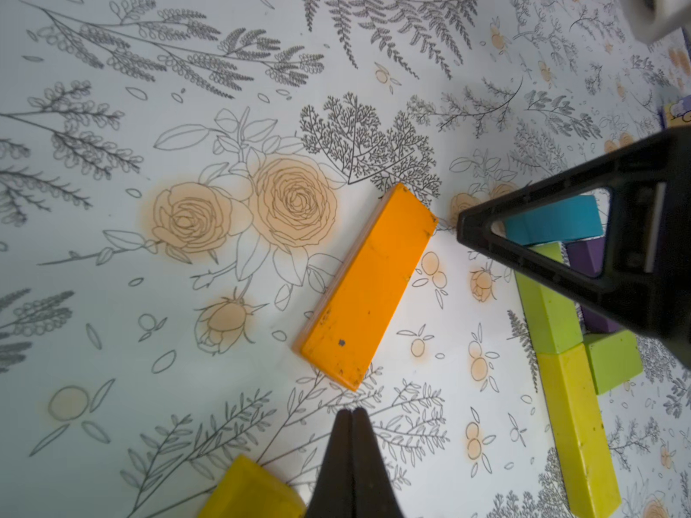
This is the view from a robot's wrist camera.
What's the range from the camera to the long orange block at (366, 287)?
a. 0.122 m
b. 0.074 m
a. 0.122 m
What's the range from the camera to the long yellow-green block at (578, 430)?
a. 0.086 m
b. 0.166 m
b. 0.166 m
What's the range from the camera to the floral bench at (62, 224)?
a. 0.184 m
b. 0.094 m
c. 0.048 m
b. 0.094 m
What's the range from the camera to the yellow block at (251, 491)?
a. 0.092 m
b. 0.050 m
a. 0.092 m
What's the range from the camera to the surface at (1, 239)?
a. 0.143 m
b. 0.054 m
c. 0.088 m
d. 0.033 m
c. 0.088 m
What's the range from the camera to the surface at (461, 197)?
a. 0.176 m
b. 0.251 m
a. 0.176 m
